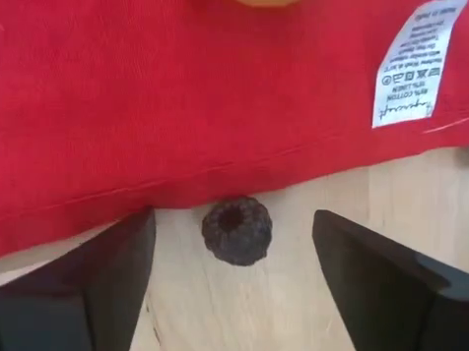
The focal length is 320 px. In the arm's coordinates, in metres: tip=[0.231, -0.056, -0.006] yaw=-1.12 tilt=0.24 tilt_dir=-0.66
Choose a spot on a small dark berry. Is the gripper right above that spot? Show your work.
Small dark berry: at (235, 230)
Going straight down, the gripper lands at: (236, 230)
Gap right in the image ≈ -0.003 m
Gap up in the image ≈ 0.004 m
Image right, in the arm's axes = (cos(yaw), sin(yaw)) = (cos(-1.12), sin(-1.12)) = (0.436, -0.900)
Image up, in the arm's axes = (-sin(yaw), cos(yaw)) = (0.900, 0.436)
Move = gap right · image right + gap up · image up = -0.003 · (0.436, -0.900) + 0.004 · (0.900, 0.436) = (0.002, 0.004) m
New position = tip + move = (0.231, -0.056) + (0.002, 0.004) = (0.233, -0.052) m
Length of the move = √(0.002² + 0.004²) = 0.004 m
Lined up (within 0.02 m)? 0.004 < 0.02, so yes
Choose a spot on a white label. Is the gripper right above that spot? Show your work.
White label: at (414, 59)
Going straight down, the gripper lands at: (236, 230)
Gap right in the image ≈ 0.061 m
Gap up in the image ≈ 0.057 m
Image right, in the arm's axes = (cos(yaw), sin(yaw)) = (cos(-1.12), sin(-1.12)) = (0.436, -0.900)
Image up, in the arm's axes = (-sin(yaw), cos(yaw)) = (0.900, 0.436)
Move = gap right · image right + gap up · image up = 0.061 · (0.436, -0.900) + 0.057 · (0.900, 0.436) = (0.078, -0.030) m
New position = tip + move = (0.231, -0.056) + (0.078, -0.030) = (0.309, -0.086) m
Length of the move = √(0.078² + (-0.030)²) = 0.084 m
Lined up (within 0.02 m)? 0.084 ≥ 0.02, so no
